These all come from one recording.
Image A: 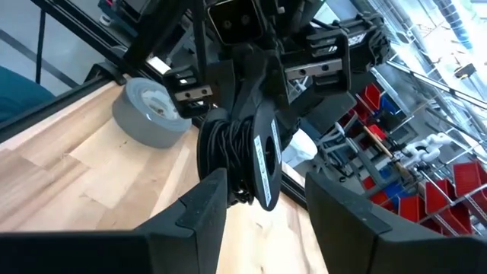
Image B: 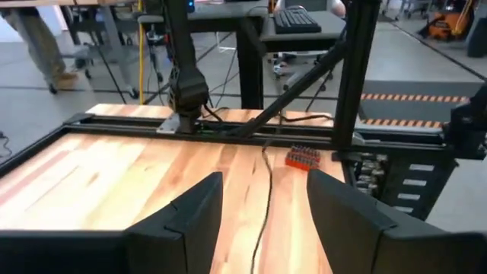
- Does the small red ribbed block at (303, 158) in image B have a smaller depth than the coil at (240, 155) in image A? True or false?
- False
